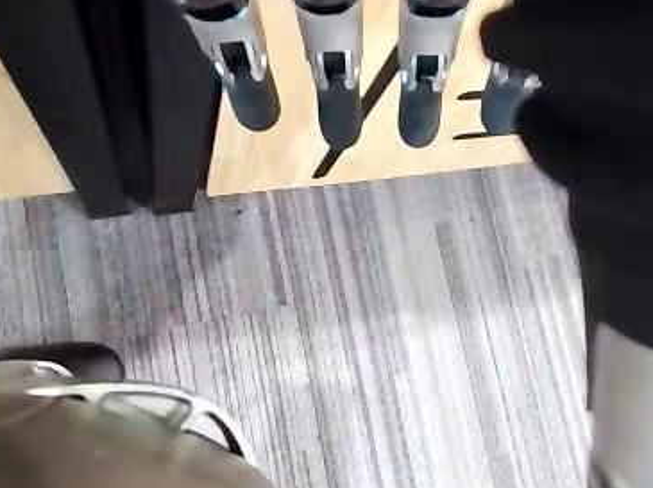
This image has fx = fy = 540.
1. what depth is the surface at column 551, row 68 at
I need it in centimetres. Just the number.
5.9
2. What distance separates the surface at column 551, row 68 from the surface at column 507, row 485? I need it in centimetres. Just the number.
74.2
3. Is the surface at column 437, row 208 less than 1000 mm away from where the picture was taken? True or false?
true
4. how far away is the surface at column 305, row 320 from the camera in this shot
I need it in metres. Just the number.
0.692
